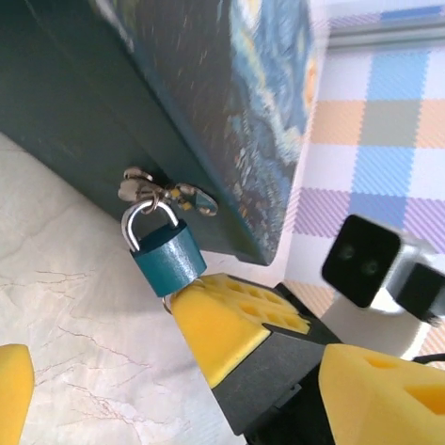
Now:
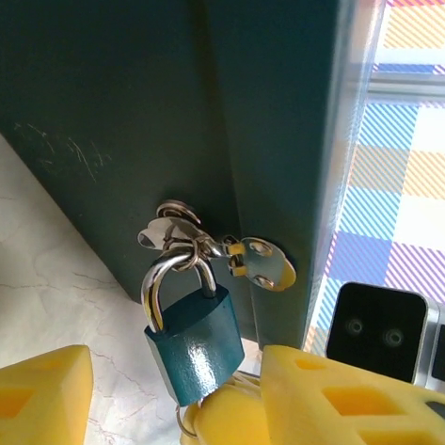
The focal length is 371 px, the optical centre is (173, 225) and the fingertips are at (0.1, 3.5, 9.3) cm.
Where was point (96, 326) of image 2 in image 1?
[69, 311]
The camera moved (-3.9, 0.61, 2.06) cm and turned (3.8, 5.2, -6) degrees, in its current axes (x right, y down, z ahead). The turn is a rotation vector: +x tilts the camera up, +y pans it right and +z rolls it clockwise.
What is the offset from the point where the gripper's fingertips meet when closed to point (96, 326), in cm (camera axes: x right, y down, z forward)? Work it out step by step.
Match in image 1: (69, 311)
Lens distortion: small
Corrected for the turn = (69, 311) rotated by (-3.8, -5.2, 6) degrees = (19, 327)
Disparity in x = 19 - 96 = -77 px
Pixels from centre = 19 - 173 = -154 px
Depth = (focal length · move right - pixels from centre · move ahead) / disparity = (371 · (-3.9) - (-154) · 2.06) / (-77) = (-1446.9 - (-317.24)) / (-77) = -1129.66 / (-77) = 14.7 cm
Right of the camera = (x - centre x) · depth / focal length = (96 - 173) · 14.7 / 371 = -3.1 cm
Down from the camera = (y - centre y) · depth / focal length = (326 - 225) · 14.7 / 371 = 4.0 cm
Offset = (right, down, depth) - fingertips = (-3.1, 4.0, 14.7) - (0.1, 3.5, 9.3) = (-3.2, 0.5, 5.4) cm
Between the fingers? no
